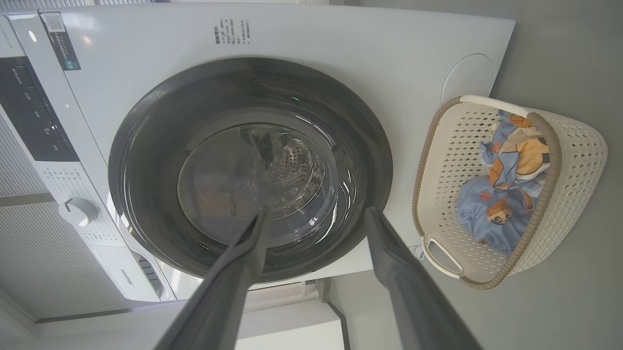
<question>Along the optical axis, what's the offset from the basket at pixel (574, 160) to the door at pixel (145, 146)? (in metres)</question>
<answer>0.070 meters.</answer>
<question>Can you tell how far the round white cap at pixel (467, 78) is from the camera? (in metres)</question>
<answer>Close to 0.406 meters.</answer>
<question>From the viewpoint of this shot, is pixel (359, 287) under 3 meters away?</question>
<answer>yes</answer>
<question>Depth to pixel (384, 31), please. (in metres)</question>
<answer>The camera is 0.342 meters from pixel (384, 31).</answer>
